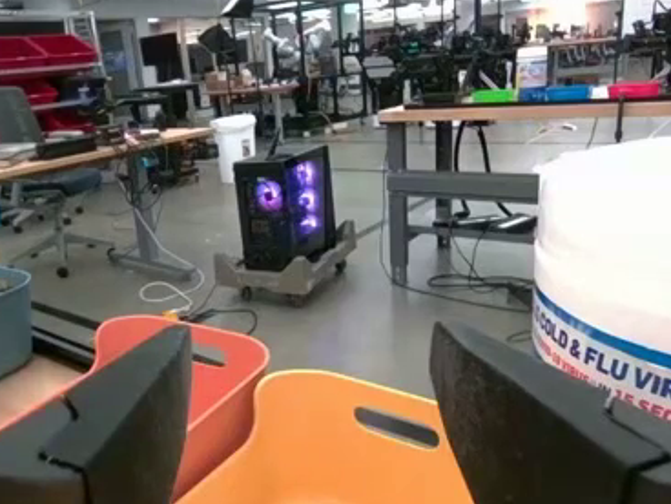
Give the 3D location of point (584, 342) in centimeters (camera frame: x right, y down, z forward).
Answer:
(5.7, 2.1, 14.6)

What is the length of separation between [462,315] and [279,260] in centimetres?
90.6

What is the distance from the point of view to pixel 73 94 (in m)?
3.989

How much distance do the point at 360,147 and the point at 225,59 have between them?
1293 mm

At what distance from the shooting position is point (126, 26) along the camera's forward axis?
176.39 inches

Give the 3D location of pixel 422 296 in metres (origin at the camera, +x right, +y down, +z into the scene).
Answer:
(0.376, 0.199, 2.716)

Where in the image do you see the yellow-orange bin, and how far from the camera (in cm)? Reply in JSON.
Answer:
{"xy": [323, 479], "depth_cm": 34.7}

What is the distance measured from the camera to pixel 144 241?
3.177 metres

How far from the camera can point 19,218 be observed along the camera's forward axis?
12.588 feet

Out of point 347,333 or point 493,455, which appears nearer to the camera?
point 493,455

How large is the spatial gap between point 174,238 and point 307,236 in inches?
45.51

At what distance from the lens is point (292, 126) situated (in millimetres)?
4887

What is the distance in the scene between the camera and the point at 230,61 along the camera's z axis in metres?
4.421

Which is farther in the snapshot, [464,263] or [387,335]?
[464,263]

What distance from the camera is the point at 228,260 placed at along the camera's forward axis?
293.6cm

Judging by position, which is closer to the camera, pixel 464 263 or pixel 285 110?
pixel 464 263

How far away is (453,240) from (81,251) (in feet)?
7.394

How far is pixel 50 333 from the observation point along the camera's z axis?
565 millimetres
